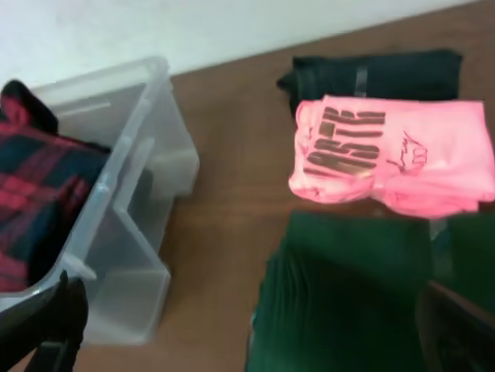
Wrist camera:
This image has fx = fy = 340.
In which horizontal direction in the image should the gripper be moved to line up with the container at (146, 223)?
left
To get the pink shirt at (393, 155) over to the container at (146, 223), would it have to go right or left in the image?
left
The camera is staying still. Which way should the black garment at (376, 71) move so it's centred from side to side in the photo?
left
